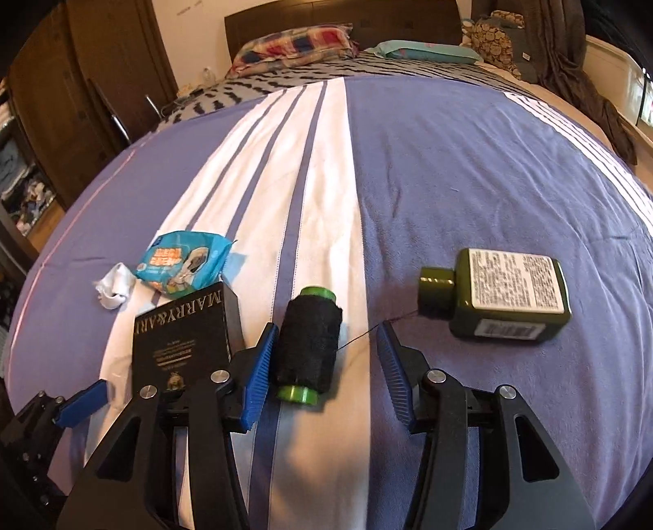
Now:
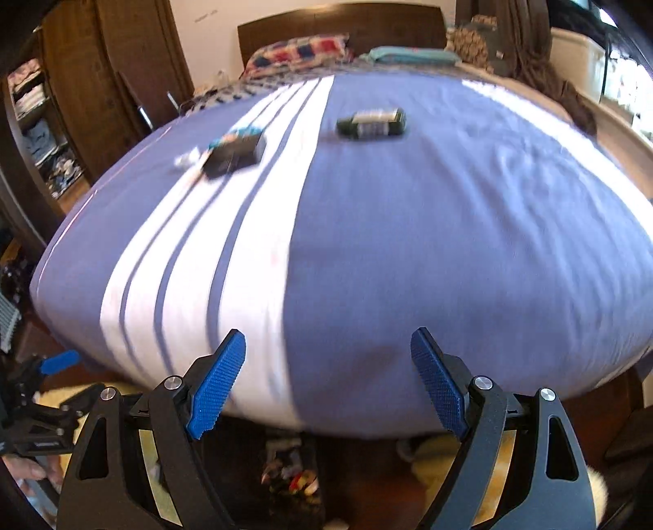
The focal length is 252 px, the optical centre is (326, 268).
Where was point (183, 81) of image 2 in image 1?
[166, 81]
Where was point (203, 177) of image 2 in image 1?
hidden
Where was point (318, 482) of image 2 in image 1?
out of view
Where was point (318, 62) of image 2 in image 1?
[318, 56]
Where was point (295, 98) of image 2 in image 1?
[294, 119]
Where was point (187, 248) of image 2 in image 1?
out of view
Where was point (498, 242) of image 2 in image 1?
out of view
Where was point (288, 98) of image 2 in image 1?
[283, 118]
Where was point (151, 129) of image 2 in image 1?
[128, 141]
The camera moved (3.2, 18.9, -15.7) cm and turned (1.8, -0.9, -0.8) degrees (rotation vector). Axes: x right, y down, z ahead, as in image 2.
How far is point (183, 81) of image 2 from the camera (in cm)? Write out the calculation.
Same point in image 1: (166, 81)
Lens distortion: too large to triangulate
Depth by eye ~ 140.2 cm
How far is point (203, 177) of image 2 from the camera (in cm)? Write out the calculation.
Same point in image 1: hidden, so can't triangulate
Depth by eye ~ 27.7 cm
